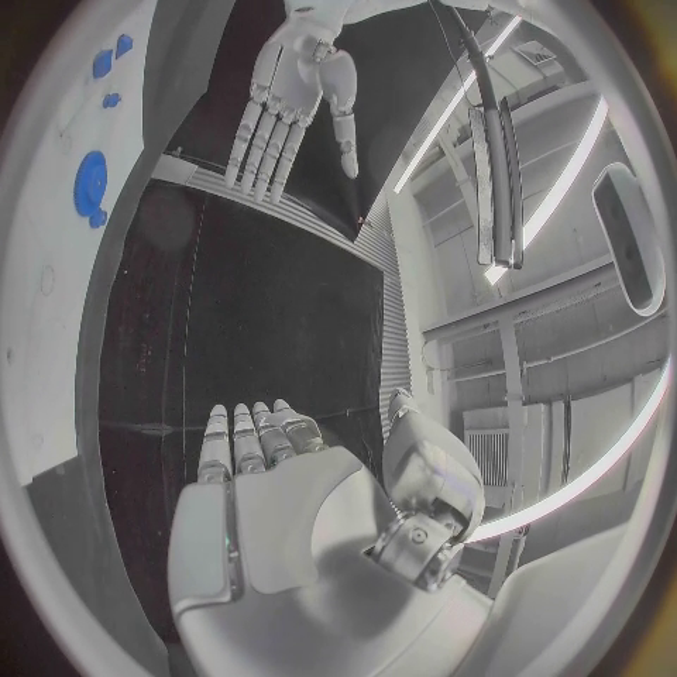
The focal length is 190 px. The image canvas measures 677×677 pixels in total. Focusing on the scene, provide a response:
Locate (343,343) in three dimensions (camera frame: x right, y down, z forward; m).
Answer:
(0.060, 0.024, 1.089)

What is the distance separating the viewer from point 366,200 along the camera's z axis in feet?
3.450

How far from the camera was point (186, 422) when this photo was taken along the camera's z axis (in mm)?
574

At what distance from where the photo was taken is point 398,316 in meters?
1.592

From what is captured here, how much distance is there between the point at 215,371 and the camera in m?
0.662

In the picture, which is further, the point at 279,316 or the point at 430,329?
the point at 430,329

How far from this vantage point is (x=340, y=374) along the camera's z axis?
1.053 meters

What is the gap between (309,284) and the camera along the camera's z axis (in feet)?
3.231

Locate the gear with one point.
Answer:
[90,188]

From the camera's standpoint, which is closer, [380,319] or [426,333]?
[380,319]

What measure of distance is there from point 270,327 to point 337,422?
1.764 ft

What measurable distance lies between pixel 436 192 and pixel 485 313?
1967 mm

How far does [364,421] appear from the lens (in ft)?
3.680

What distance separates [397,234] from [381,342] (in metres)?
1.166

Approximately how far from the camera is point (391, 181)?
81.51 inches

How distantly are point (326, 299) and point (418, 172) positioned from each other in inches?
107.05

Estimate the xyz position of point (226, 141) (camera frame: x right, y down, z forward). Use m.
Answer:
(-0.494, -0.730, 0.621)

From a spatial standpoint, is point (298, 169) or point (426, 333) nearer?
point (298, 169)
